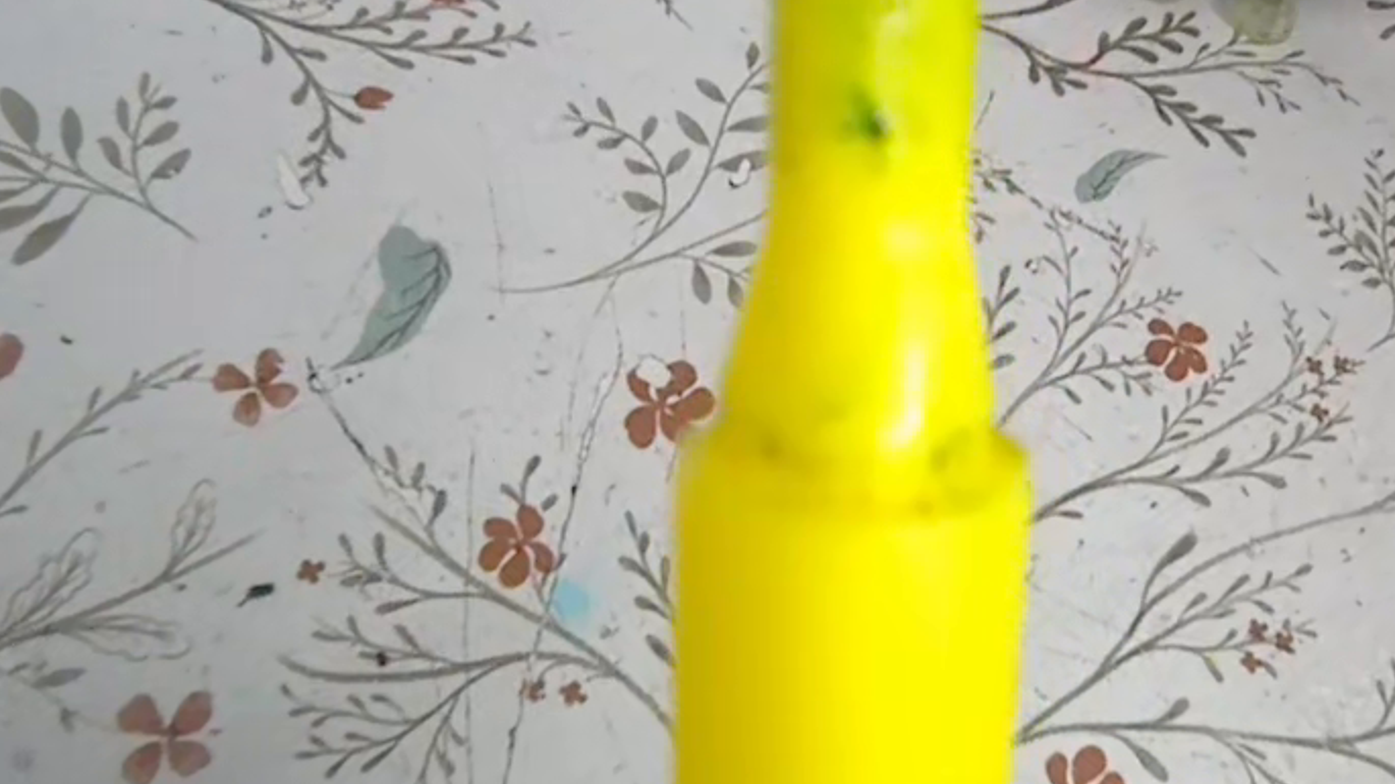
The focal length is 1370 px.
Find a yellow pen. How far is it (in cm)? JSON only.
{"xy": [852, 495], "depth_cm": 5.4}
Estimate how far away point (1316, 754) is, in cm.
24.9
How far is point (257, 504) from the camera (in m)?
0.221
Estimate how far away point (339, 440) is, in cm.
22.8
